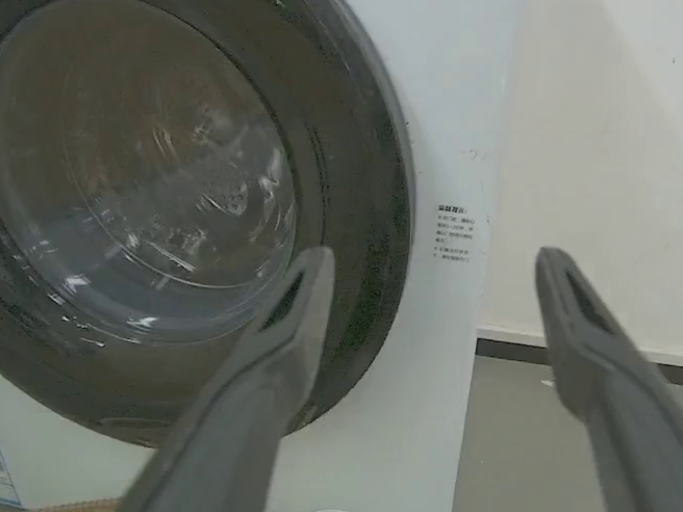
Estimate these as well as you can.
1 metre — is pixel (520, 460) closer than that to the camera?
Yes.
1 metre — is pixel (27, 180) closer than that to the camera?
Yes.
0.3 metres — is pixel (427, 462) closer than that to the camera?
No.
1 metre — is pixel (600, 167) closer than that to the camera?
Yes.
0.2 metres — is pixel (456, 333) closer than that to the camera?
No.
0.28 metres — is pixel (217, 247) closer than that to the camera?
No.
